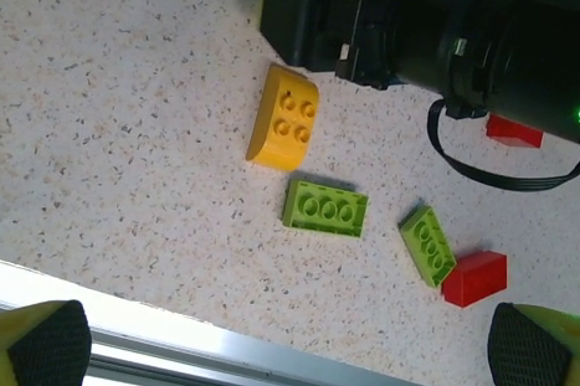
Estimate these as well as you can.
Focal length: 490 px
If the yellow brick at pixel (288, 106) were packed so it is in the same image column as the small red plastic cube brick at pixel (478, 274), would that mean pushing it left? no
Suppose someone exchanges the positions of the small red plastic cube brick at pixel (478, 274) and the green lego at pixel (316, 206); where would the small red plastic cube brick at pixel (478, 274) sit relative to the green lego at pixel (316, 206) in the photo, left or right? left
